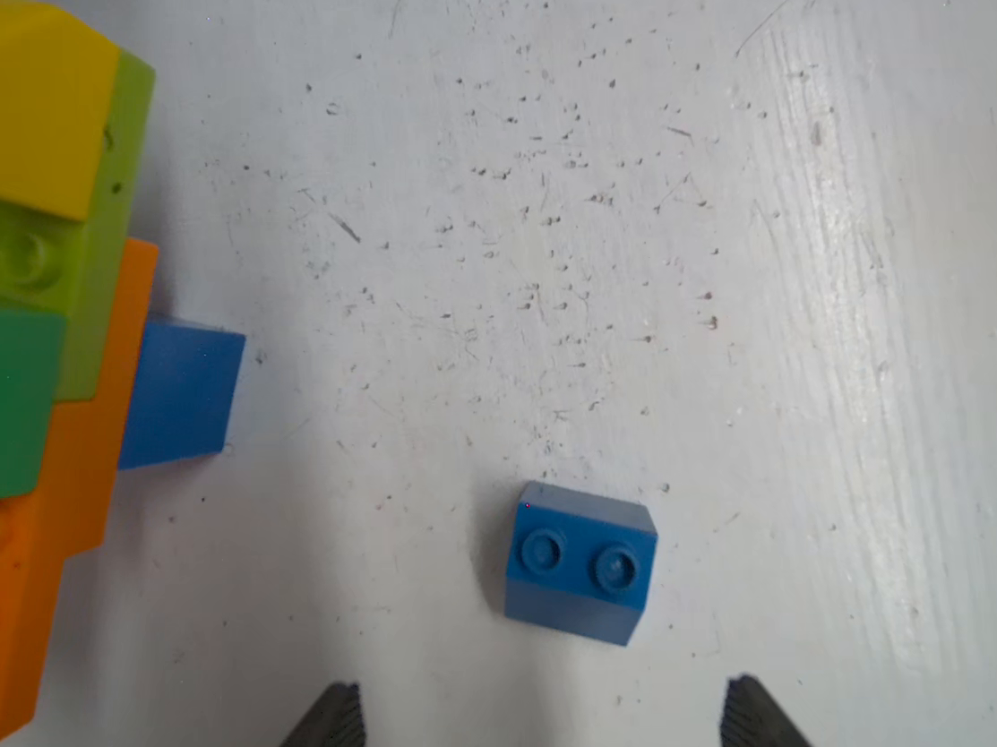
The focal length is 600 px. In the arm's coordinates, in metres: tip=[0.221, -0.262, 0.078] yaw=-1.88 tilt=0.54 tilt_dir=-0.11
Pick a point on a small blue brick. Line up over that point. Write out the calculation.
Small blue brick: at (581, 557)
Where the gripper would land: (556, 612)
Offset right in the image ≈ 0.006 m
Offset up in the image ≈ 0.012 m
Image right, in the arm's axes = (cos(yaw), sin(yaw)) = (cos(-1.88), sin(-1.88)) = (-0.304, -0.953)
Image up, in the arm's axes = (-sin(yaw), cos(yaw)) = (0.953, -0.304)
Move = offset right × image right + offset up × image up = 0.006 × (-0.304, -0.953) + 0.012 × (0.953, -0.304) = (0.010, -0.009) m
New position = tip + move = (0.221, -0.262) + (0.010, -0.009) = (0.231, -0.271) m
Distance to move = √(0.010² + (-0.009)²) = 0.013 m
Lined up before the move (within 0.02 m)? 0.013 < 0.02, so yes
